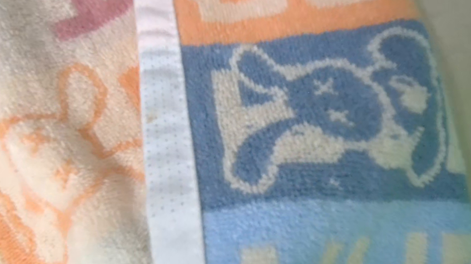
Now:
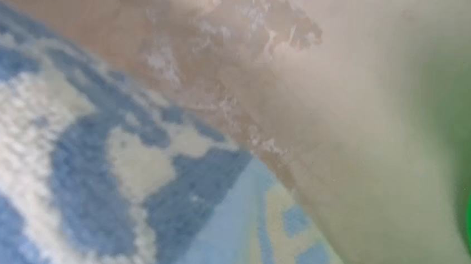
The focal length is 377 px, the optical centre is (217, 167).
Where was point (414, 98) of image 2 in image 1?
out of view
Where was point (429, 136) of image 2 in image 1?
out of view
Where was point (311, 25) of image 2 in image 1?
out of view
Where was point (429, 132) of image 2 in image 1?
out of view
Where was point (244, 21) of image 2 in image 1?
out of view
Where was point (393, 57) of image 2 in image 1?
out of view
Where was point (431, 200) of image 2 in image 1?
out of view
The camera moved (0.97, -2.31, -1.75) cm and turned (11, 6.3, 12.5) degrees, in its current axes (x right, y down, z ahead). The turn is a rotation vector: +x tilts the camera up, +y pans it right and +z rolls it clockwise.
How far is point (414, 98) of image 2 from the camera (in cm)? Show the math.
Match in image 1: out of view, so can't triangulate
Depth ≈ 20.3 cm
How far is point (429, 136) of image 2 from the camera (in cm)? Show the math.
Match in image 1: out of view, so can't triangulate
Depth ≈ 19.7 cm
